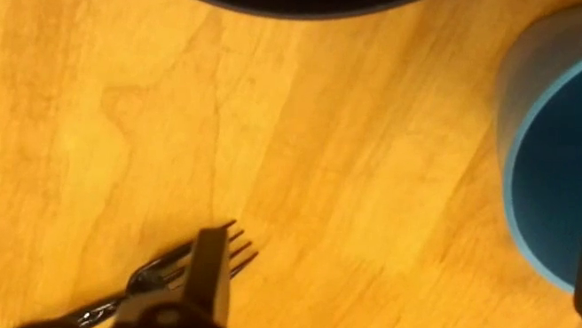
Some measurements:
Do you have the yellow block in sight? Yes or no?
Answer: No
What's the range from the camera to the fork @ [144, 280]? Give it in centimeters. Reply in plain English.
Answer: The range from the camera to the fork @ [144, 280] is 28.4 centimeters.
